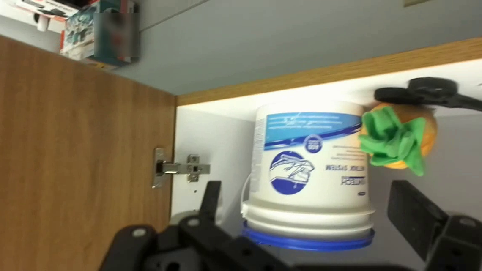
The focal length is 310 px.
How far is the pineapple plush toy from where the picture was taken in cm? approx. 31.0 cm
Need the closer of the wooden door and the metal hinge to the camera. the wooden door
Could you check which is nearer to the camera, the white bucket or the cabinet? the cabinet
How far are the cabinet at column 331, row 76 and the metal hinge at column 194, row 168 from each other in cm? approx. 26.3 cm
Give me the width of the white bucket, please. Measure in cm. approx. 16.9 cm
